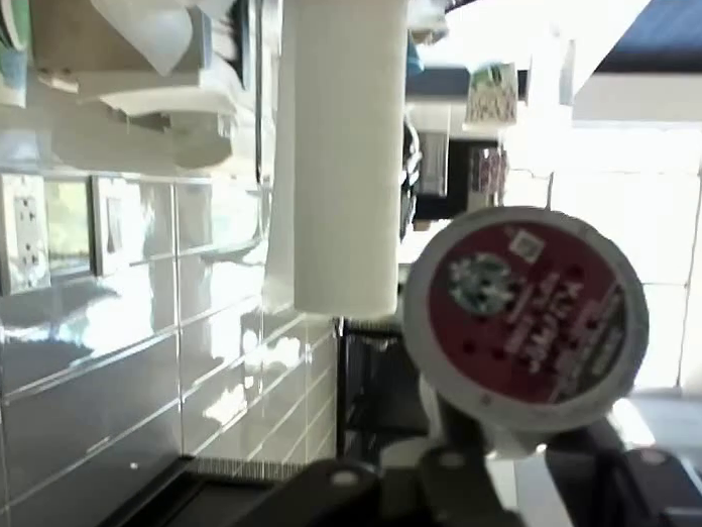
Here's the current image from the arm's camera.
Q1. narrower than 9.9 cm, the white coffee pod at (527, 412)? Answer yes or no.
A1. yes

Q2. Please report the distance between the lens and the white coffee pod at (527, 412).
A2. Maybe 0.134 m.

